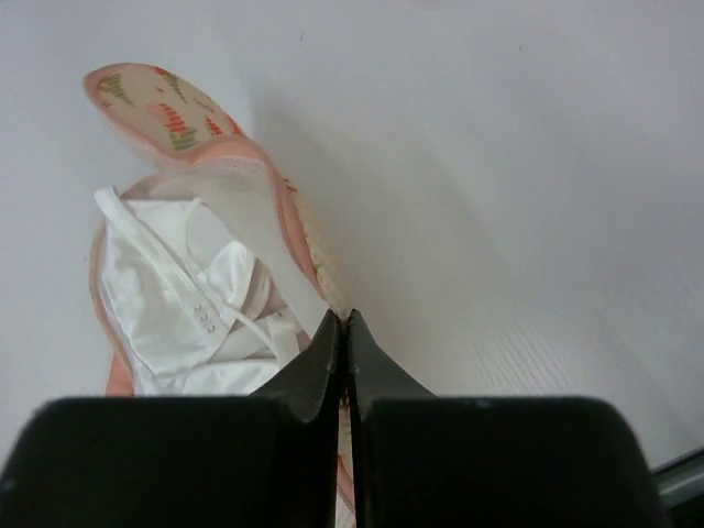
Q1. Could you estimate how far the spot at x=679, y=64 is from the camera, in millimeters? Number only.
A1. 303

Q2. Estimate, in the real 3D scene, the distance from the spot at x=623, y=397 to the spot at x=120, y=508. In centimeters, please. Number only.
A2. 31.5

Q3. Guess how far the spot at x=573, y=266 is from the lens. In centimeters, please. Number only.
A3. 29.2

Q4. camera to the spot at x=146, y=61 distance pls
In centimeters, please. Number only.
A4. 42.2

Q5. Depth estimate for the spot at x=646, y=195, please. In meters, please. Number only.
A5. 0.291

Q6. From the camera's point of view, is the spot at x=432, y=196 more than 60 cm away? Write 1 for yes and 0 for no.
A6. 0

